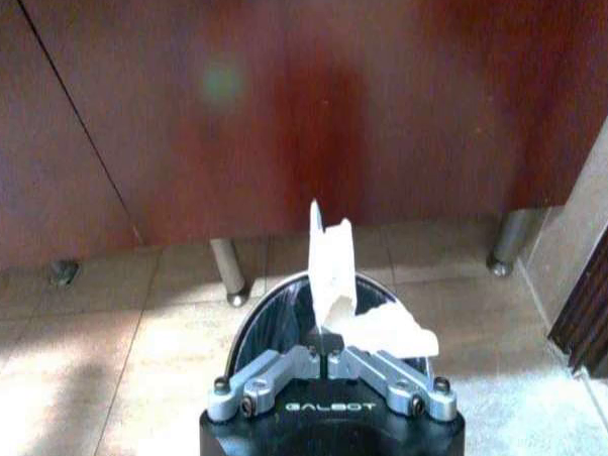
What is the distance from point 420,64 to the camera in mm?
427

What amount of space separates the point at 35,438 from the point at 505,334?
0.941m

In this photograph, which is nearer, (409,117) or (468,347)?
(409,117)

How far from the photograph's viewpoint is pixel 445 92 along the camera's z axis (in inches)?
17.60

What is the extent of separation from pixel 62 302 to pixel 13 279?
0.195 meters

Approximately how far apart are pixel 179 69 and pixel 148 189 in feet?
0.584

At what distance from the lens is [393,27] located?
40.3 centimetres

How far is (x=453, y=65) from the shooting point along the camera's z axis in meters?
0.427

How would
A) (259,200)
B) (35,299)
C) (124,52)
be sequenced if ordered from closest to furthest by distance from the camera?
(124,52) → (259,200) → (35,299)

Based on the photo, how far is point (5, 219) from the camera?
568mm

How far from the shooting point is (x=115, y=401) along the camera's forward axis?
26.23 inches

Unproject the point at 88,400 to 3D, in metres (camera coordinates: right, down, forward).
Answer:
(-0.450, 0.269, 0.673)

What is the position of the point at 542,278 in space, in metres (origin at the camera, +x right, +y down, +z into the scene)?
(0.469, 0.075, 0.641)

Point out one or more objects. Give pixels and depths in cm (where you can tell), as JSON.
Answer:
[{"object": "white sachet", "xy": [332, 274]}, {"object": "trash bin", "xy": [255, 324], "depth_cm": 37.9}]

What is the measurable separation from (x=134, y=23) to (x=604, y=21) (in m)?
0.568

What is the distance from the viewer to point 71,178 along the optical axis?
1.717ft

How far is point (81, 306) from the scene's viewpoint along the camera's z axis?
81.5 cm

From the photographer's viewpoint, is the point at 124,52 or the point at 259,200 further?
the point at 259,200
